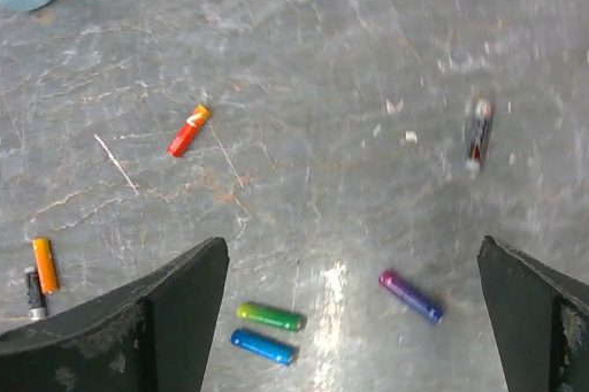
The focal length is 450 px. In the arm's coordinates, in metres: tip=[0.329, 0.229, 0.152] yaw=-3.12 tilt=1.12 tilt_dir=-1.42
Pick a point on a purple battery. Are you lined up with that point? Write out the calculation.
Purple battery: pixel (389, 279)
Going straight down, the gripper lands at: (410, 271)
Gap right in the image ≈ -0.012 m
Gap up in the image ≈ -0.006 m
Image right, in the arm's axes = (cos(yaw), sin(yaw)) = (cos(-3.12), sin(-3.12)) = (-1.000, -0.022)
Image up, in the arm's axes = (-sin(yaw), cos(yaw)) = (0.022, -1.000)
Move = gap right × image right + gap up × image up = -0.012 × (-1.000, -0.022) + (-0.006) × (0.022, -1.000) = (0.012, 0.006) m
New position = tip + move = (0.329, 0.229) + (0.012, 0.006) = (0.341, 0.235) m
Length of the move = √(0.012² + 0.006²) = 0.013 m
Lined up (within 0.02 m)? 0.013 < 0.02, so yes
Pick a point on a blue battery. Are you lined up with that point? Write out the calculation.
Blue battery: pixel (243, 338)
Going straight down, the gripper lands at: (410, 271)
Gap right in the image ≈ -0.109 m
Gap up in the image ≈ -0.042 m
Image right, in the arm's axes = (cos(yaw), sin(yaw)) = (cos(-3.12), sin(-3.12)) = (-1.000, -0.022)
Image up, in the arm's axes = (-sin(yaw), cos(yaw)) = (0.022, -1.000)
Move = gap right × image right + gap up × image up = -0.109 × (-1.000, -0.022) + (-0.042) × (0.022, -1.000) = (0.108, 0.044) m
New position = tip + move = (0.329, 0.229) + (0.108, 0.044) = (0.437, 0.273) m
Length of the move = √(0.108² + 0.044²) = 0.117 m
Lined up (within 0.02 m)? 0.117 ≥ 0.02, so no
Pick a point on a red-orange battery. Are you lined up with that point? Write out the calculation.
Red-orange battery: pixel (197, 118)
Going straight down, the gripper lands at: (410, 271)
Gap right in the image ≈ -0.150 m
Gap up in the image ≈ 0.111 m
Image right, in the arm's axes = (cos(yaw), sin(yaw)) = (cos(-3.12), sin(-3.12)) = (-1.000, -0.022)
Image up, in the arm's axes = (-sin(yaw), cos(yaw)) = (0.022, -1.000)
Move = gap right × image right + gap up × image up = -0.150 × (-1.000, -0.022) + 0.111 × (0.022, -1.000) = (0.152, -0.108) m
New position = tip + move = (0.329, 0.229) + (0.152, -0.108) = (0.481, 0.121) m
Length of the move = √(0.152² + (-0.108)²) = 0.186 m
Lined up (within 0.02 m)? 0.186 ≥ 0.02, so no
